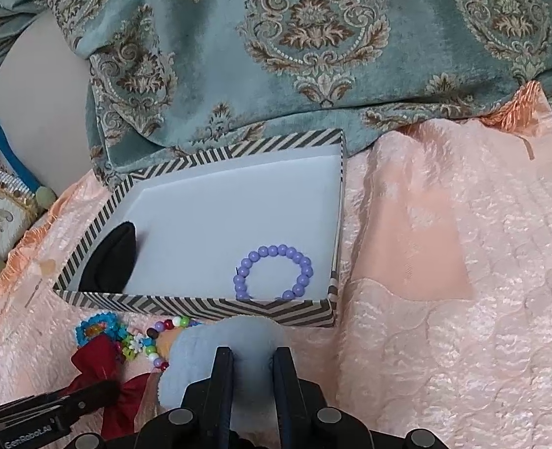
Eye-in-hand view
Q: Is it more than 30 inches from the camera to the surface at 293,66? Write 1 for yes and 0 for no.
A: 0
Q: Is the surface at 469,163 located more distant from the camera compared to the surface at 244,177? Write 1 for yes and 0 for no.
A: 0
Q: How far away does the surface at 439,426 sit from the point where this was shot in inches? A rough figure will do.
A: Maybe 5 inches.
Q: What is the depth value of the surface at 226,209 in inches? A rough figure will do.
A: It's about 14 inches away.
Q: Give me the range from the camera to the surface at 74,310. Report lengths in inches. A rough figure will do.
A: Approximately 12 inches.
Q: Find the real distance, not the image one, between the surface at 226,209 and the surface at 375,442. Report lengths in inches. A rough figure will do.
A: 12 inches or so.
